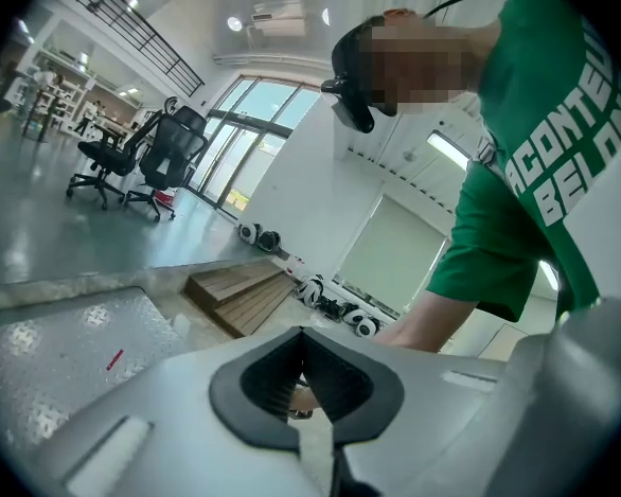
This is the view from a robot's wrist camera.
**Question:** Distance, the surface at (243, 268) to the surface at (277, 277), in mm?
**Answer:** 726

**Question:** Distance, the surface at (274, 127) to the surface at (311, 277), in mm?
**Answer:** 3351

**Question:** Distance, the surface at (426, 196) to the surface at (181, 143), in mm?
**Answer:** 3690

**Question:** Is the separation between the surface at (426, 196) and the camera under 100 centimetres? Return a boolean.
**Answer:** false

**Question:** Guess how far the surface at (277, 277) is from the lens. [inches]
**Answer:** 95.3

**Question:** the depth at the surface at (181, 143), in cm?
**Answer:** 101.2

